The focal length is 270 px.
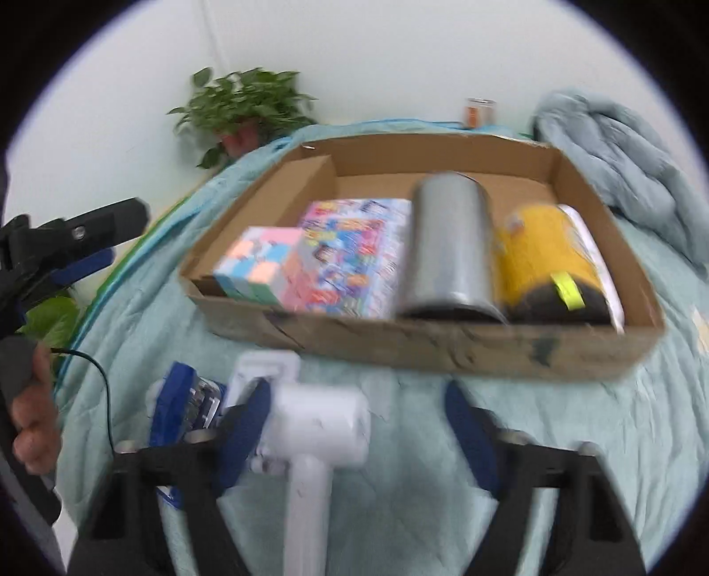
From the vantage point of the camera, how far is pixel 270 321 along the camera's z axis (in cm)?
19.2

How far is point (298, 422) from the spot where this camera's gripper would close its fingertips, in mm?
53

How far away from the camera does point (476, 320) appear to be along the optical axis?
0.144 m

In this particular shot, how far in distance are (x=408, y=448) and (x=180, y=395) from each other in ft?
0.582

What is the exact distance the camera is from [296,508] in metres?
0.124

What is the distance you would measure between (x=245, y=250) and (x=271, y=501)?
0.629 ft

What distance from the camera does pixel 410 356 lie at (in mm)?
178

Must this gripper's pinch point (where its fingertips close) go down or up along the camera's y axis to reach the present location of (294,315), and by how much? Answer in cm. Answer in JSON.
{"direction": "up", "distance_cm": 2.8}

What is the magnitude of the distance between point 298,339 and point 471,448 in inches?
6.05

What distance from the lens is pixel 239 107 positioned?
573 millimetres

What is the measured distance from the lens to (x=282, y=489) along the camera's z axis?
0.505 feet

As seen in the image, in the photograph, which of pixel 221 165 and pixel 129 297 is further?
pixel 221 165

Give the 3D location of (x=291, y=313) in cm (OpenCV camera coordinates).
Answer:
(-4.4, 0.7, 17.4)

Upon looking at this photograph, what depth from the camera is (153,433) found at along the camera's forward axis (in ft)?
0.496

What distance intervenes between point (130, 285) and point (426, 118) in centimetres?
91.4

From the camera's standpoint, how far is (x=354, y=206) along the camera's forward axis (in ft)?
1.036

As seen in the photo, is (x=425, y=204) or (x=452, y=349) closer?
(x=452, y=349)

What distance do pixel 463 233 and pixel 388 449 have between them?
6.24 inches

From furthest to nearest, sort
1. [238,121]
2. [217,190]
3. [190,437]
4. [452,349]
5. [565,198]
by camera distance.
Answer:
[238,121]
[217,190]
[565,198]
[452,349]
[190,437]

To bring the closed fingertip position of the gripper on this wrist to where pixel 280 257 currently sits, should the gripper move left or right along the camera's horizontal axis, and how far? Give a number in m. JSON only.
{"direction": "left", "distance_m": 0.054}

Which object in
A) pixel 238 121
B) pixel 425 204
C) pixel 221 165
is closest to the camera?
pixel 425 204

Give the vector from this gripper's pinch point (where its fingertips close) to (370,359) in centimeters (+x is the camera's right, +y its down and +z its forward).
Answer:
(0.8, 0.6, 6.8)

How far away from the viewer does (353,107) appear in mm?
745

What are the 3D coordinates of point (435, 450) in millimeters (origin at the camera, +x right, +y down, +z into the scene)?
(52, 99, 158)

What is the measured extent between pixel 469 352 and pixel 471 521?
0.374 ft

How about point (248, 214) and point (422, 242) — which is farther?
point (248, 214)

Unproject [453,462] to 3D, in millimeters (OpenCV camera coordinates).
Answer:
(63, 106, 149)
